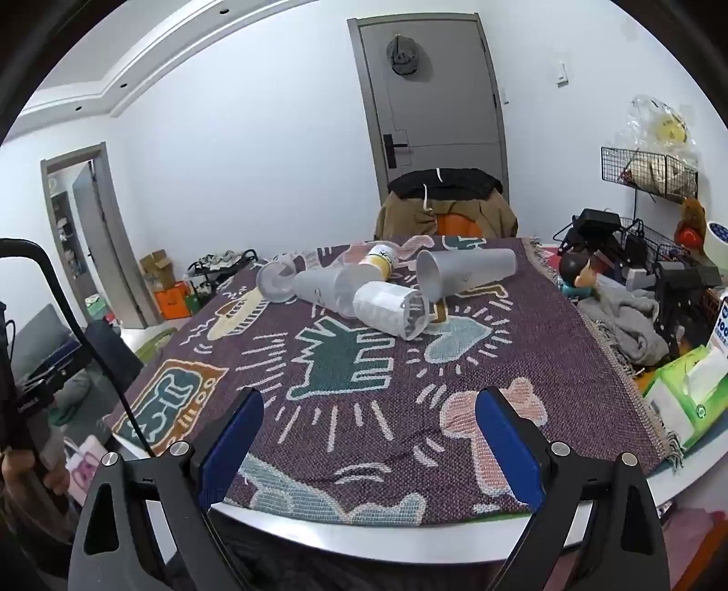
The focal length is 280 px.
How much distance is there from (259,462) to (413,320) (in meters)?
0.270

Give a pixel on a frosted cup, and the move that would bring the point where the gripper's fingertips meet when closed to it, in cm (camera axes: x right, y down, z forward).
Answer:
(467, 270), offset (15.8, -10.4, 30.1)

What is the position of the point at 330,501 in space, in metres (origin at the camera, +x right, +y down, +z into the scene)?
(-0.033, 0.165, 0.203)

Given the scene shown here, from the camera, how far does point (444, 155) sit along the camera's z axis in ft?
5.133

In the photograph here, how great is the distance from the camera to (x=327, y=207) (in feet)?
6.062

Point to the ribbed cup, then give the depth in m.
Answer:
(389, 309), 0.365 m

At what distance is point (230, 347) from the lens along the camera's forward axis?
0.440m

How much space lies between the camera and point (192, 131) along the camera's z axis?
1539 mm

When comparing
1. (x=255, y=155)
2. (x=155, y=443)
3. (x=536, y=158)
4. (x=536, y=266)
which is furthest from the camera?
(x=255, y=155)

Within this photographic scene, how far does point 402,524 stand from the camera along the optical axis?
0.176 metres

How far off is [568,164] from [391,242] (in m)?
0.906

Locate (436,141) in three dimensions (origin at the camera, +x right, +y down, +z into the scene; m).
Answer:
(0.437, -1.095, 1.520)

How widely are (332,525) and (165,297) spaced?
289.3 cm

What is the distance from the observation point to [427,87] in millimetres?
1322

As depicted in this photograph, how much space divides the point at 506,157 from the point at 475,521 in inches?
77.48

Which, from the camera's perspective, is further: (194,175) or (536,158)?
(194,175)

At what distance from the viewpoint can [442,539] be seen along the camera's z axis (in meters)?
0.161

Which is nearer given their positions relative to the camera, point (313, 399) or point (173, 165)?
point (313, 399)

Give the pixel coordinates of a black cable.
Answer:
[87,345]

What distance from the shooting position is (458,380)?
0.300 meters
